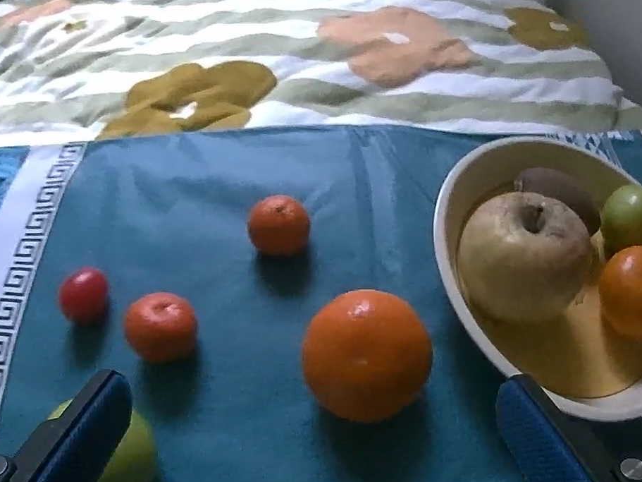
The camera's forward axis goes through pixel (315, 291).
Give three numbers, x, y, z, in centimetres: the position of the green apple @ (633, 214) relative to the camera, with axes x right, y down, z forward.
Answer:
(20.5, -2.2, 22.3)
